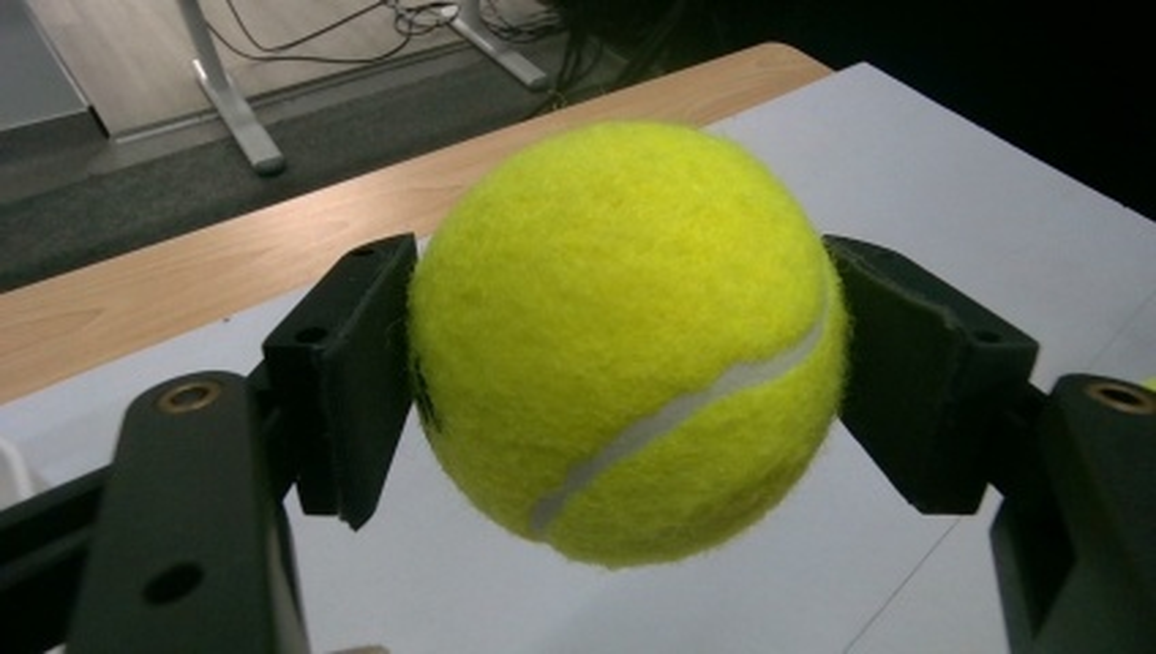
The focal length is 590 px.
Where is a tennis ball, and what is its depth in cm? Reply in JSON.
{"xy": [628, 320], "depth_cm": 5.7}
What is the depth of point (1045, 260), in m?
0.418
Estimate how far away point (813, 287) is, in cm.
6.6
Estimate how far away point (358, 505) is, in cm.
7.9
